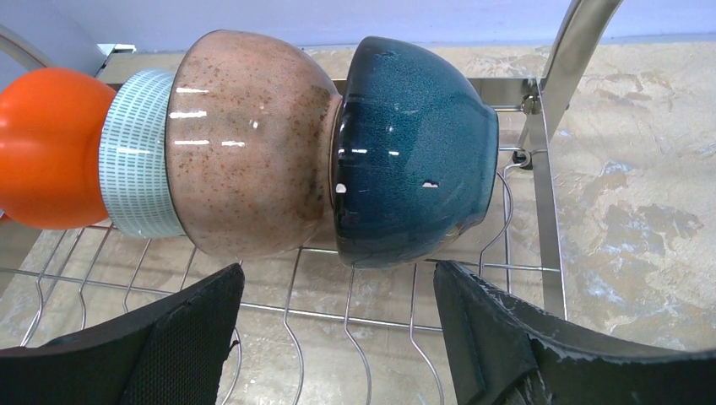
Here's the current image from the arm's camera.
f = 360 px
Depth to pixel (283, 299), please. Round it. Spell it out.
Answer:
Twenty-seven centimetres.
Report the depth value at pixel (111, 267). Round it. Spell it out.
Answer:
Thirty-one centimetres.
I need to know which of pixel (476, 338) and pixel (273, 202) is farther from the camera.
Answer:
Pixel (273, 202).
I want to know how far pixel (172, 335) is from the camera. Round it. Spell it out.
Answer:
Nine centimetres.
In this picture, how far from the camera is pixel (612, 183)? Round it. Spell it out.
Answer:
Twenty-seven centimetres.
